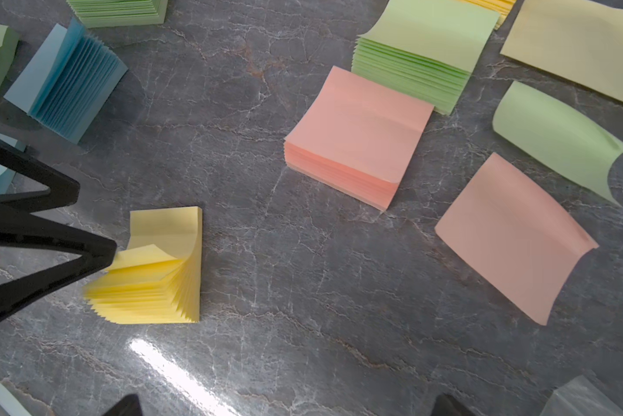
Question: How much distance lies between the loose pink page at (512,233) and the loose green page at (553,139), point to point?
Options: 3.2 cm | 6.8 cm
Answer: 6.8 cm

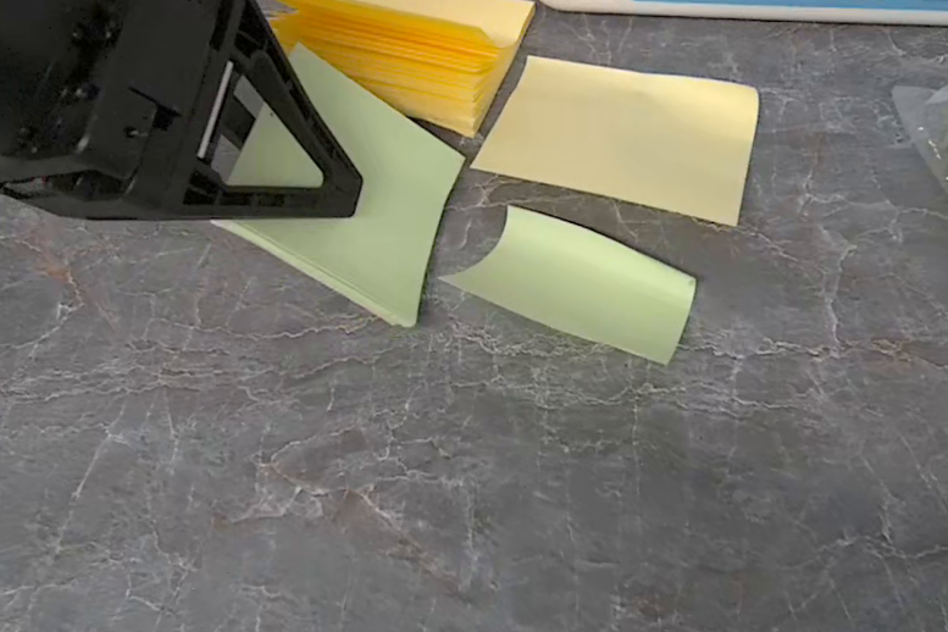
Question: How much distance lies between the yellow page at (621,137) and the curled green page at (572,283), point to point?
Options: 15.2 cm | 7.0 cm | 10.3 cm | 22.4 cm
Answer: 7.0 cm

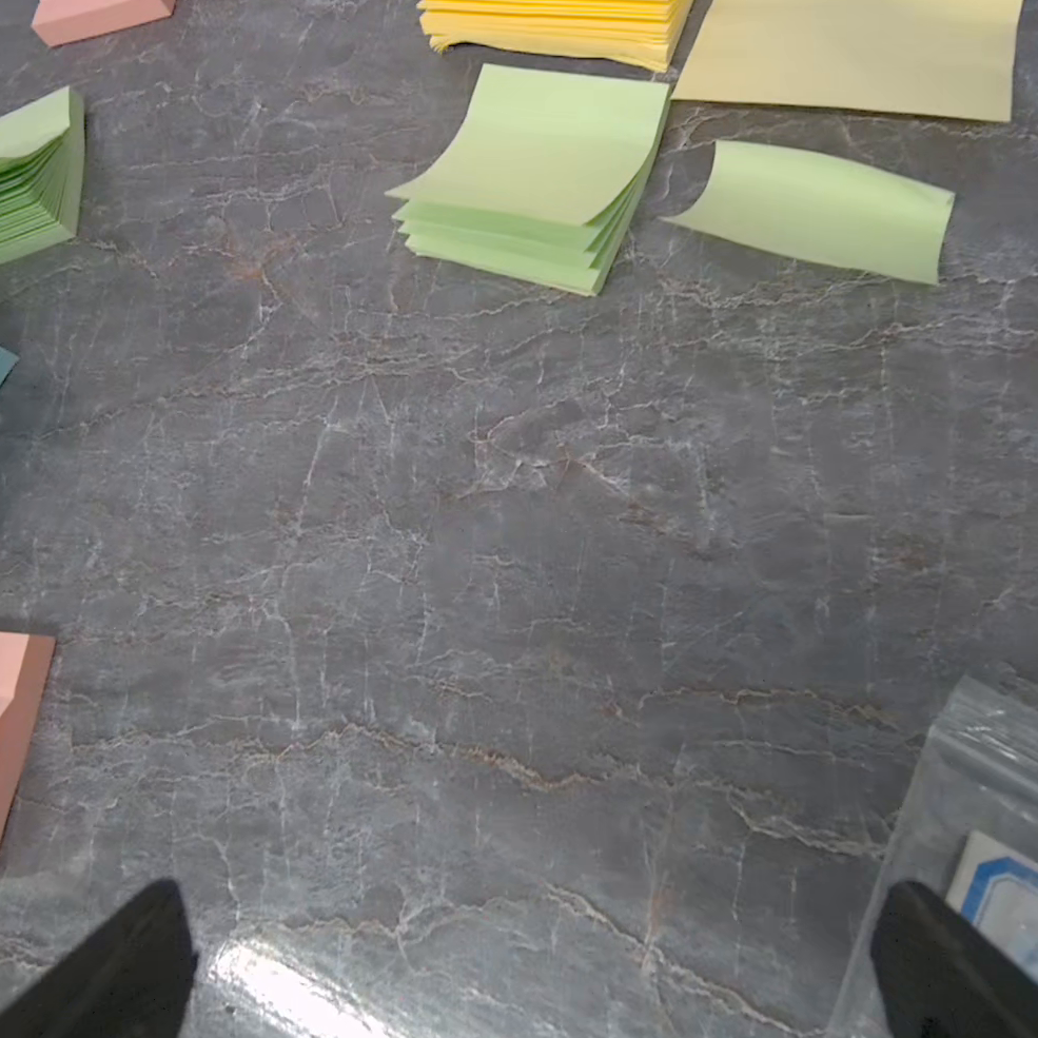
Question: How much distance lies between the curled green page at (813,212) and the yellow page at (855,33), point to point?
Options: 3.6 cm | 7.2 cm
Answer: 7.2 cm

